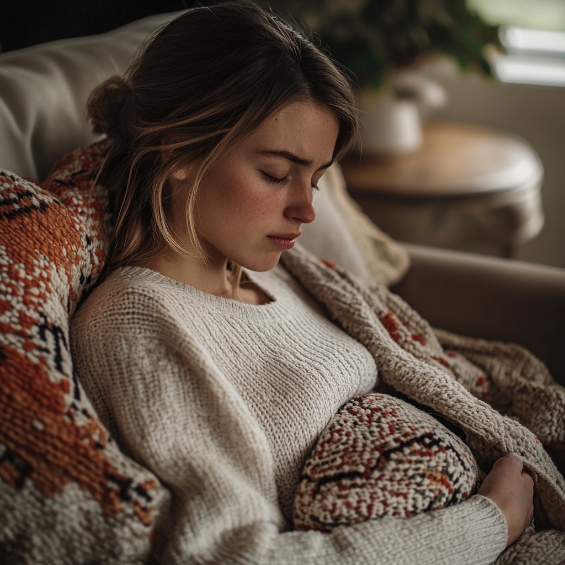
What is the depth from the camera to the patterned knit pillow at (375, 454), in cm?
62.7
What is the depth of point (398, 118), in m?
1.771
